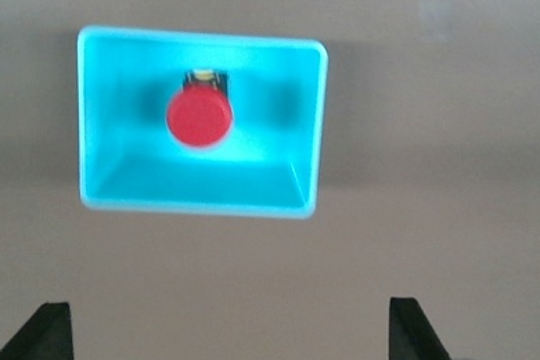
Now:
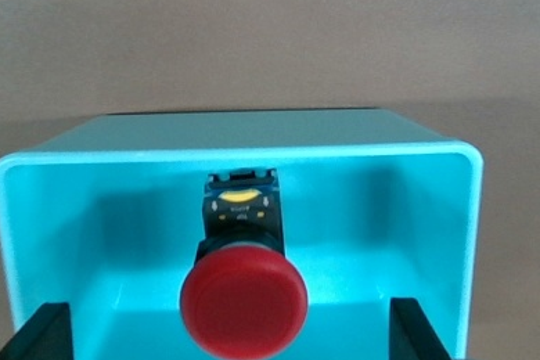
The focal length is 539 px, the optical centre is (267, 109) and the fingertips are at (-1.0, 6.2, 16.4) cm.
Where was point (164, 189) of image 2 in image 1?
[160, 82]
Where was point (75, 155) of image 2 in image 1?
[120, 30]
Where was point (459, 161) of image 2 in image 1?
[316, 56]
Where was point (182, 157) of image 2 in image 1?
[174, 38]
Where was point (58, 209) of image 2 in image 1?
[103, 73]
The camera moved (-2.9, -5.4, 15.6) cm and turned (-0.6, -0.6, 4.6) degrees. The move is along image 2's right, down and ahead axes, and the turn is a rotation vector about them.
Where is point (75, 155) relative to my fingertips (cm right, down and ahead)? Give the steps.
Same point in image 1: (120, 30)
Lens distortion: small
Corrected for the turn = (120, 30) rotated by (0.6, 0.6, -4.6) degrees = (120, 36)
Shift in y = 36 − 155 = -119 px
Pixels from centre = 36 − 109 = -73 px
Depth = (focal length × move down − pixels from centre × move ahead) ÷ shift = (539 × (-5.4) − (-73) × 15.6) ÷ (-119) = (-2910.6 − (-1138.8)) ÷ (-119) = -1771.8 ÷ (-119) = 14.9 cm
Right of the camera = (x − centre x) × depth ÷ focal length = (75 − 267) × 14.9 ÷ 539 = -5.3 cm
Down from the camera = (y − centre y) × depth ÷ focal length = (155 − 109) × 14.9 ÷ 539 = 1.3 cm
From the fingertips = (right, down, depth) − fingertips = (-5.3, 1.3, 14.9) − (-1.0, 6.2, 16.4) = (-4.3, -4.9, -1.5) cm
Between the fingers? no
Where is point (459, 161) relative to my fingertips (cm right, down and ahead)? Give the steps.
Same point in image 1: (316, 56)
Lens distortion: small
Corrected for the turn = (316, 56) rotated by (0.6, 0.6, -4.6) degrees = (317, 46)
Shift in x = 317 − 459 = -142 px
Pixels from centre = 317 − 267 = 50 px
Depth = (focal length × move right − pixels from centre × move ahead) ÷ shift = (539 × (-2.9) − 50 × 15.6) ÷ (-142) = (-1563.1 − 780) ÷ (-142) = -2343.1 ÷ (-142) = 16.5 cm
Right of the camera = (x − centre x) × depth ÷ focal length = (459 − 267) × 16.5 ÷ 539 = 5.9 cm
Down from the camera = (y − centre y) × depth ÷ focal length = (161 − 109) × 16.5 ÷ 539 = 1.6 cm
From the fingertips = (right, down, depth) − fingertips = (5.9, 1.6, 16.5) − (-1.0, 6.2, 16.4) = (6.9, -4.6, 0.1) cm
Between the fingers? no
